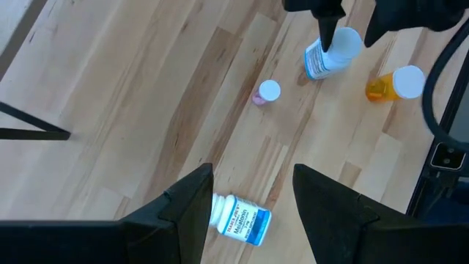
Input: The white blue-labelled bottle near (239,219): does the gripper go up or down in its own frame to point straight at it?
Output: down
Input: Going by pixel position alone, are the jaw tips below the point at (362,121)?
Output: yes
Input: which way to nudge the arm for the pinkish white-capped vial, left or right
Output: right
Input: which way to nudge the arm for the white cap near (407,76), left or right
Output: right
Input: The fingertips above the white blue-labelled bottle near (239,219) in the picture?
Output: yes
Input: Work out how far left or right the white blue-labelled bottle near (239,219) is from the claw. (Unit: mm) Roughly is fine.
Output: left 6 mm
